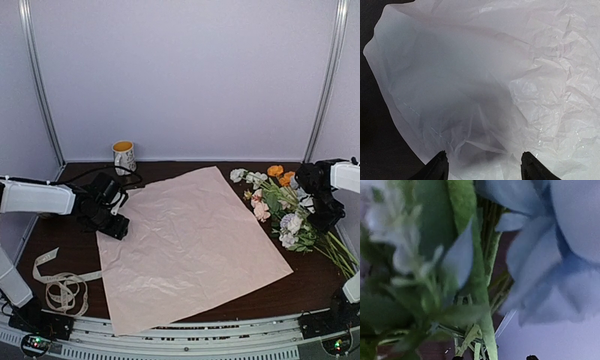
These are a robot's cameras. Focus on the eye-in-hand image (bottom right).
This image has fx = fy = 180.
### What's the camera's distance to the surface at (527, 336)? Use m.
~0.285 m

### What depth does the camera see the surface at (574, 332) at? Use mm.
~220 mm

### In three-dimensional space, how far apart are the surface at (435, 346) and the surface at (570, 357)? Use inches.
~7.4 in

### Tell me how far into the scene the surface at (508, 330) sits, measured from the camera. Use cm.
~32.3 cm

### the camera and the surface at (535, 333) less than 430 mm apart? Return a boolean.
True

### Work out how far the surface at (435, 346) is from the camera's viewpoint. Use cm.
~20.6 cm

